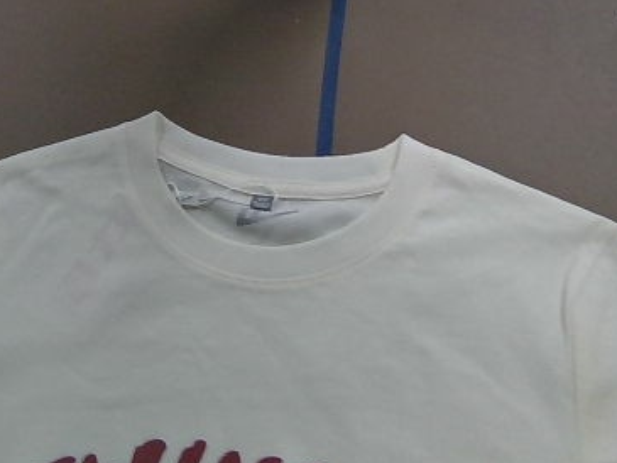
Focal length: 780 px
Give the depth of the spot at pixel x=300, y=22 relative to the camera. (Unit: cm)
52.3

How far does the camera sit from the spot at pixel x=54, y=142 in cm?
51.7

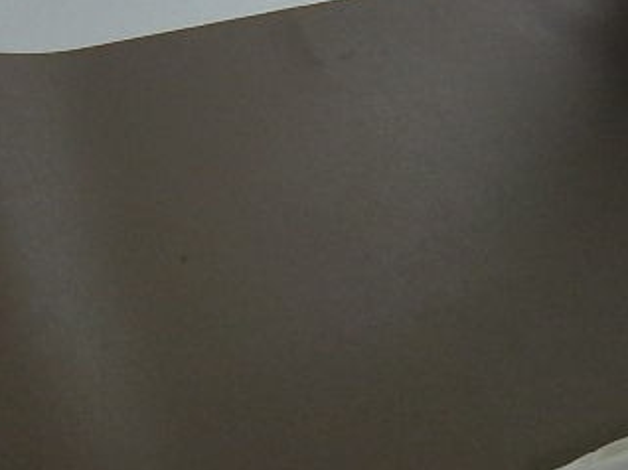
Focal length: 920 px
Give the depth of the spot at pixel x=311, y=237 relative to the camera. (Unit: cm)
36.1

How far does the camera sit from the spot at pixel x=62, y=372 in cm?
32.3

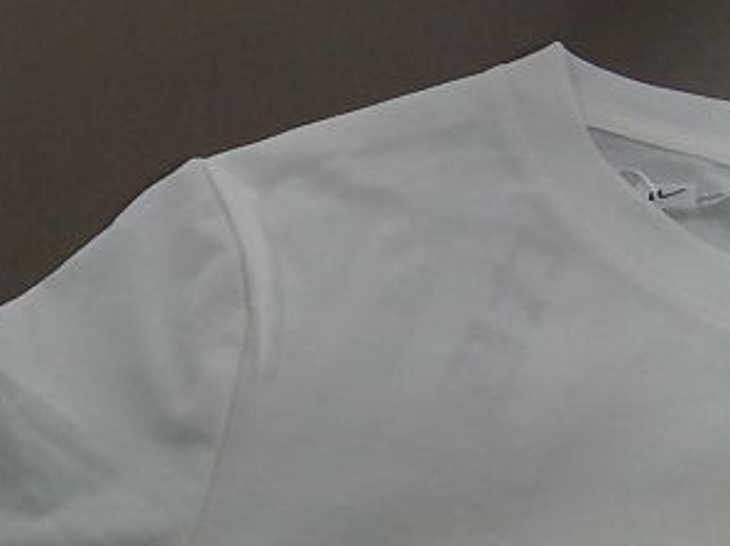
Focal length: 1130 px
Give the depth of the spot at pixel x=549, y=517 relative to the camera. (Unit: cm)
33.6

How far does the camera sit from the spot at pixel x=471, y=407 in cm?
34.9

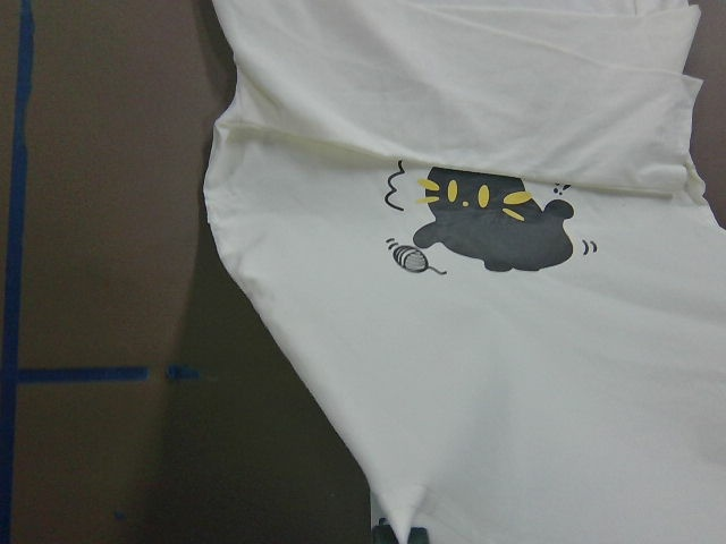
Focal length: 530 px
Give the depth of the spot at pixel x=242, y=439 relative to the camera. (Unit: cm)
41.0

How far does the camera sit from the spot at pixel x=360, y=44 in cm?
44.7

